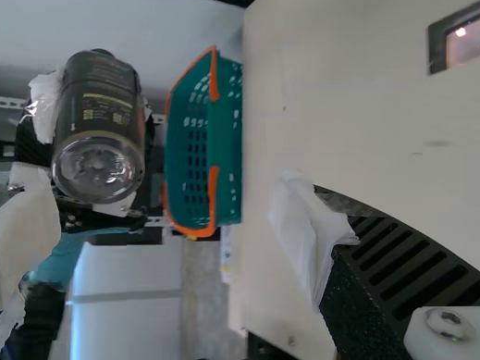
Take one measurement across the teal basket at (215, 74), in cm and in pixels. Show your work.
Real size ≈ 38.0 cm
Opposite edges: (201, 236), (203, 54)
Size in pixels = √((203 - 201)² + (236 - 54)²) = 182 px
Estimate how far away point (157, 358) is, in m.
2.669
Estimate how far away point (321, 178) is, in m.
0.493
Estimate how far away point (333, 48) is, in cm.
47.4
